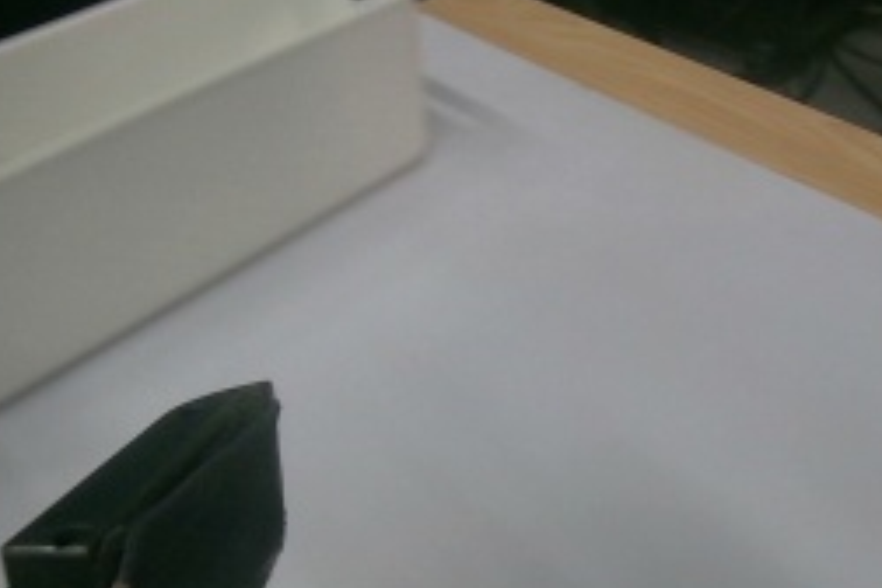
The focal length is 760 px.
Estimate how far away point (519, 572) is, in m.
0.265
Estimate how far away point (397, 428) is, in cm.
30.6
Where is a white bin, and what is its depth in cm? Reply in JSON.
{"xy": [33, 187], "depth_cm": 27.2}
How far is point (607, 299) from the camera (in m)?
0.346
